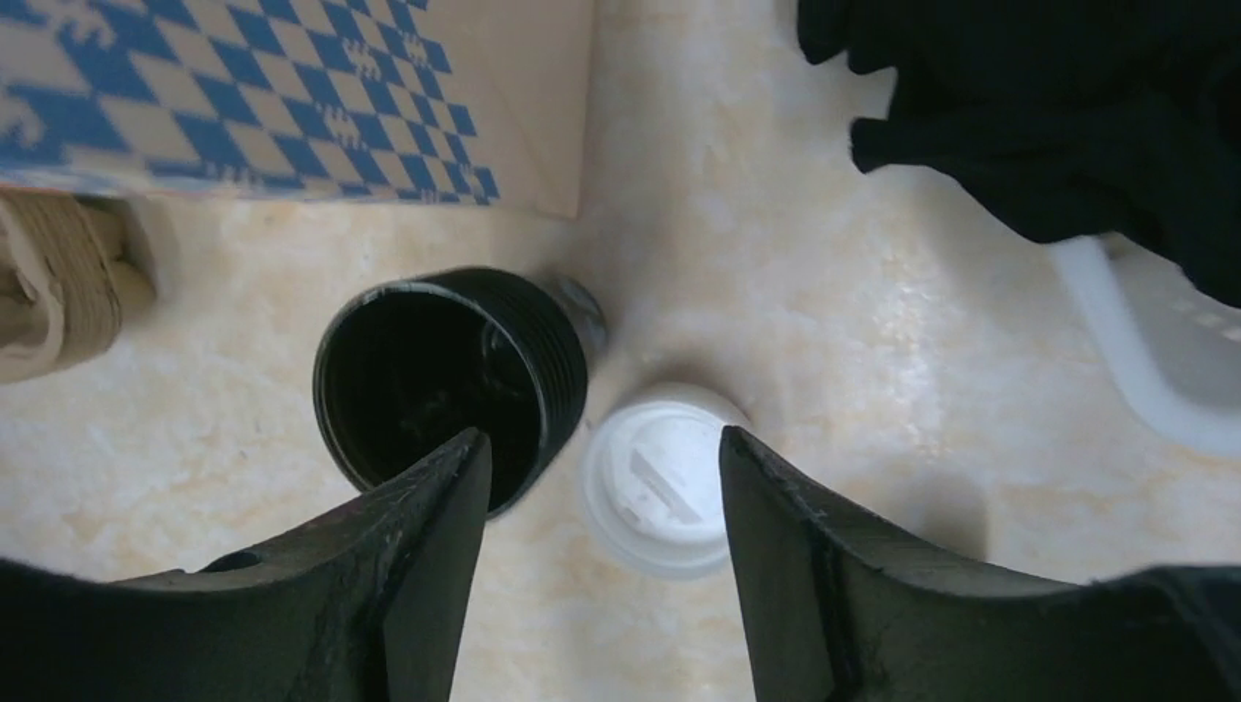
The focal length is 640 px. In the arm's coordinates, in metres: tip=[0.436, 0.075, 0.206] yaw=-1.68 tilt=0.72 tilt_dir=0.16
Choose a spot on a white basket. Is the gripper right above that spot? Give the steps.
White basket: at (1165, 332)
Spot straight below the gripper: (691, 331)
Gap right in the image ≈ 0.165 m
Gap up in the image ≈ 0.020 m
Image right, in the arm's axes = (cos(yaw), sin(yaw)) = (cos(-1.68), sin(-1.68)) = (-0.109, -0.994)
Image up, in the arm's axes = (-sin(yaw), cos(yaw)) = (0.994, -0.109)
Move = gap right × image right + gap up × image up = 0.165 × (-0.109, -0.994) + 0.020 × (0.994, -0.109) = (0.002, -0.166) m
Target = tip + move = (0.436, 0.075) + (0.002, -0.166) = (0.438, -0.091) m
Length of the move = √(0.002² + (-0.166)²) = 0.166 m
Lined up (within 0.02 m)? 0.166 ≥ 0.02, so no
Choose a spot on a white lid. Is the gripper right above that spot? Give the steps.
White lid: at (653, 500)
Spot straight below the gripper: (691, 331)
Gap right in the image ≈ -0.012 m
Gap up in the image ≈ -0.081 m
Image right, in the arm's axes = (cos(yaw), sin(yaw)) = (cos(-1.68), sin(-1.68)) = (-0.109, -0.994)
Image up, in the arm's axes = (-sin(yaw), cos(yaw)) = (0.994, -0.109)
Move = gap right × image right + gap up × image up = -0.012 × (-0.109, -0.994) + (-0.081) × (0.994, -0.109) = (-0.079, 0.021) m
Target = tip + move = (0.436, 0.075) + (-0.079, 0.021) = (0.357, 0.096) m
Length of the move = √((-0.079)² + 0.021²) = 0.082 m
Lined up (within 0.02 m)? 0.082 ≥ 0.02, so no
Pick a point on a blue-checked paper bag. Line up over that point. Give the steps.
Blue-checked paper bag: at (256, 98)
Spot straight below the gripper: (691, 331)
Gap right in the image ≈ -0.068 m
Gap up in the image ≈ 0.075 m
Image right, in the arm's axes = (cos(yaw), sin(yaw)) = (cos(-1.68), sin(-1.68)) = (-0.109, -0.994)
Image up, in the arm's axes = (-sin(yaw), cos(yaw)) = (0.994, -0.109)
Move = gap right × image right + gap up × image up = -0.068 × (-0.109, -0.994) + 0.075 × (0.994, -0.109) = (0.082, 0.059) m
Target = tip + move = (0.436, 0.075) + (0.082, 0.059) = (0.518, 0.134) m
Length of the move = √(0.082² + 0.059²) = 0.101 m
Lined up before moving (within 0.02 m)? 0.101 ≥ 0.02, so no
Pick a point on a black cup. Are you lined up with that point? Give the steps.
Black cup: at (450, 347)
Spot straight below the gripper: (691, 331)
Gap right in the image ≈ -0.100 m
Gap up in the image ≈ -0.001 m
Image right, in the arm's axes = (cos(yaw), sin(yaw)) = (cos(-1.68), sin(-1.68)) = (-0.109, -0.994)
Image up, in the arm's axes = (-sin(yaw), cos(yaw)) = (0.994, -0.109)
Move = gap right × image right + gap up × image up = -0.100 × (-0.109, -0.994) + (-0.001) × (0.994, -0.109) = (0.010, 0.100) m
Target = tip + move = (0.436, 0.075) + (0.010, 0.100) = (0.446, 0.175) m
Length of the move = √(0.010² + 0.100²) = 0.100 m
Lined up (within 0.02 m)? 0.100 ≥ 0.02, so no
